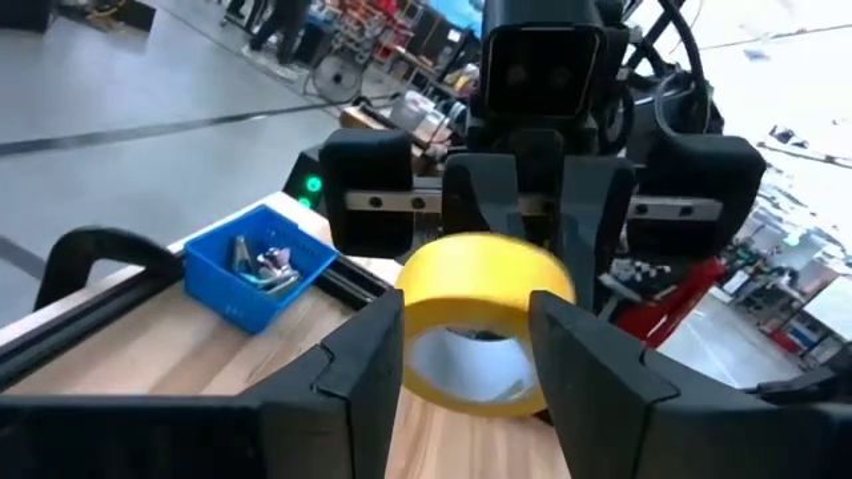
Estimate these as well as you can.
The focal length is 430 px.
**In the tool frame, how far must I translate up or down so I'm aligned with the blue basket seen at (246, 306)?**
You'd move 15.0 cm down.

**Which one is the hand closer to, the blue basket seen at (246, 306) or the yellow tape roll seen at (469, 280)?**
It would be the yellow tape roll.

